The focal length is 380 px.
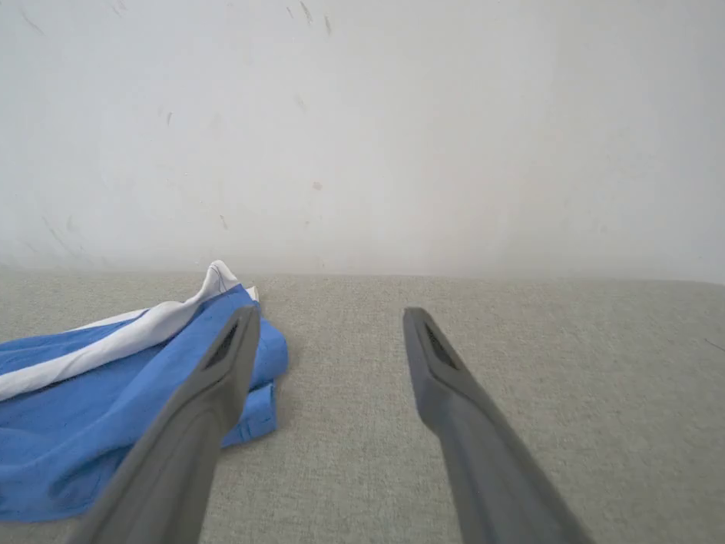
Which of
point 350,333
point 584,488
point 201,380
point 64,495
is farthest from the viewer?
point 350,333

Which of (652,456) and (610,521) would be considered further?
(652,456)

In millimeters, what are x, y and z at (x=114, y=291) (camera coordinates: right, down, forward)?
(-246, 20, 353)

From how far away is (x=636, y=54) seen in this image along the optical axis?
318 mm

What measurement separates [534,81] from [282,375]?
12.75 inches

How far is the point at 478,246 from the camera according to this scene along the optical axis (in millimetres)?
442

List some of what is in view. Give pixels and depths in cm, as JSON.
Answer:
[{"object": "garment", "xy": [35, 423], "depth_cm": 20.7}, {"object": "pale wall", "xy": [335, 132], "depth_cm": 37.9}]

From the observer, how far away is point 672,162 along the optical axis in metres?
0.37

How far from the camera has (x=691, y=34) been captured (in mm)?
305

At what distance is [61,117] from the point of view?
391mm

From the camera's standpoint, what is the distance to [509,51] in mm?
325

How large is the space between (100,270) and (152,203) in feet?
0.56

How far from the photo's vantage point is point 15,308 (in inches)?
13.03

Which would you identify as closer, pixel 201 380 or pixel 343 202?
pixel 201 380

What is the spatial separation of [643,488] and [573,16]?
333 mm

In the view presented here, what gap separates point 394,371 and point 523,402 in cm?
8.2

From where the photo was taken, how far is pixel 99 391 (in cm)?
22.5

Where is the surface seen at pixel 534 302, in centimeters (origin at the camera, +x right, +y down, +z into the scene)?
(14.5, 2.6, 33.4)
